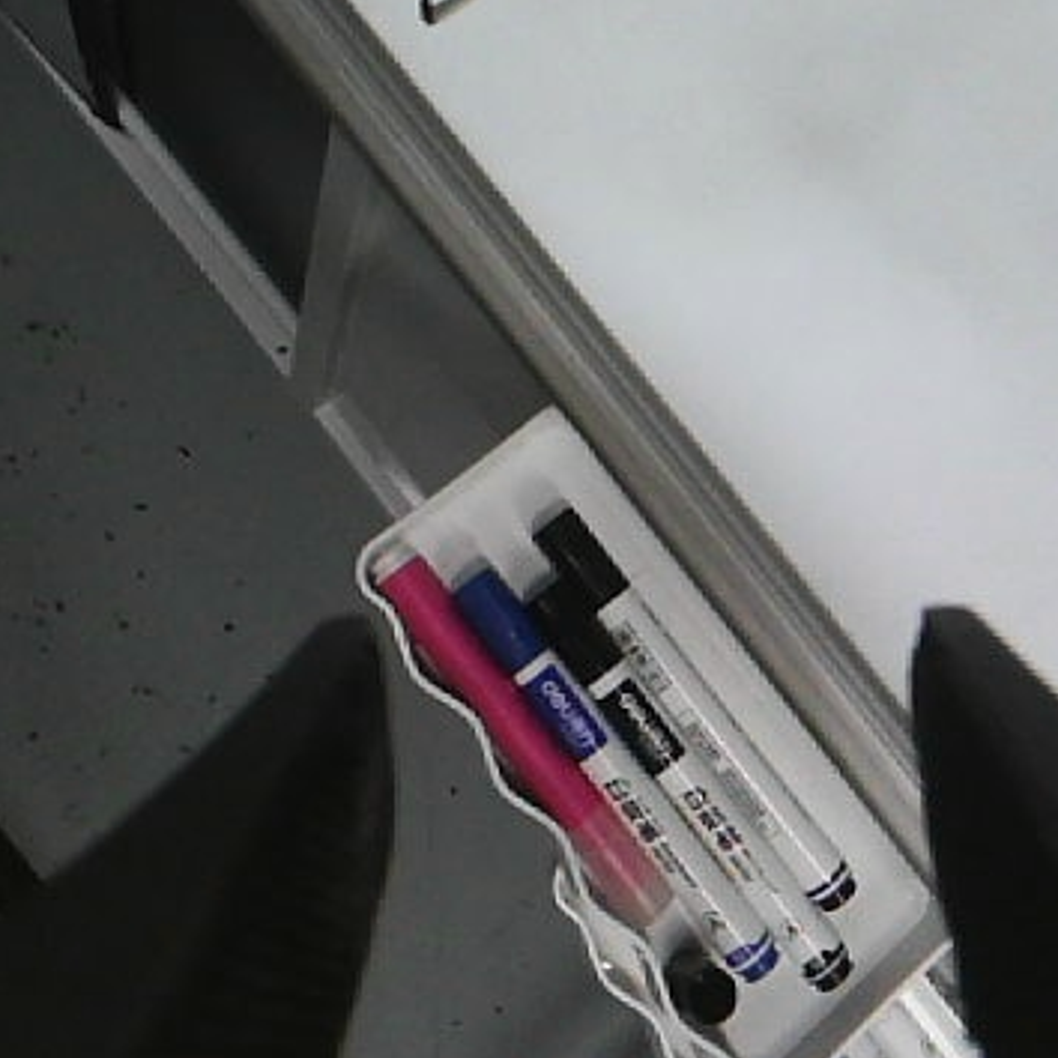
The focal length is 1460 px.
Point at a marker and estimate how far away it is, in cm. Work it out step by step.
Position in the image: (718, 910)
Opposite edges: (469, 581), (766, 975)
Apparent span = sqrt((766 - 469)^2 + (975 - 581)^2) = 493 px
Real span: about 14.3 cm
Depth = focal length * real span / apparent span = 1460 * 14.3 / 493 = 42.3 cm
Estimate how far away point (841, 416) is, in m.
0.29
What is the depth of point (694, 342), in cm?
29.8
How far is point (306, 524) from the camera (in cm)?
108.0
